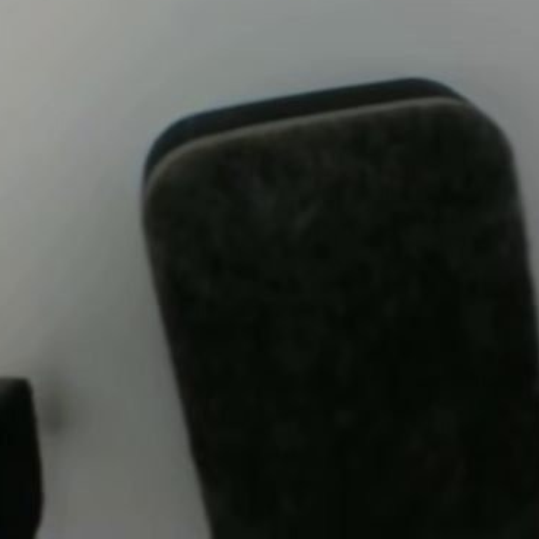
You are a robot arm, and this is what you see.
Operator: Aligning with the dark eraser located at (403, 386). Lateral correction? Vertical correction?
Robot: The offset is 8 mm right and 7 mm up.
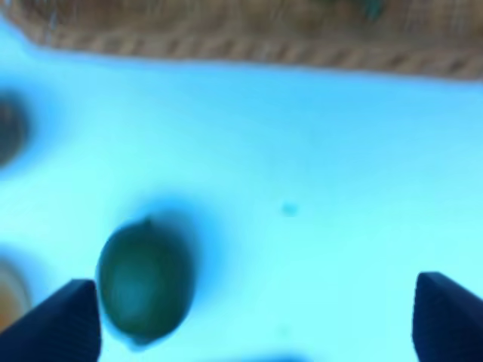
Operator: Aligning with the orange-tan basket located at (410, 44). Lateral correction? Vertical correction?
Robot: The offset is 77 mm right and 52 mm up.
